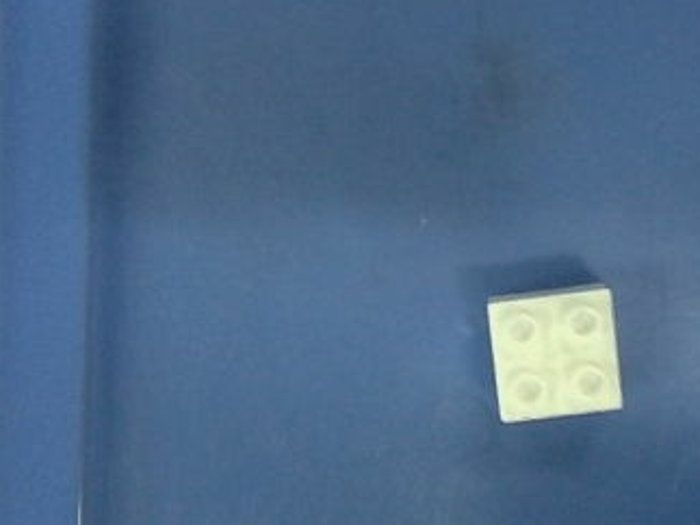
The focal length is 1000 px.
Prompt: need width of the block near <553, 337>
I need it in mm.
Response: The block near <553, 337>: about 31 millimeters.

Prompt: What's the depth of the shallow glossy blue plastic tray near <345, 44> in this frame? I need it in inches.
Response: It's 11 inches away.

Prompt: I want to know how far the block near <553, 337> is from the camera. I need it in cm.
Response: It's roughly 26 centimeters from the lens.

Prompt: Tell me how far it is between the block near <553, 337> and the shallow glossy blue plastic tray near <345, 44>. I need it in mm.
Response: Approximately 97 millimeters.

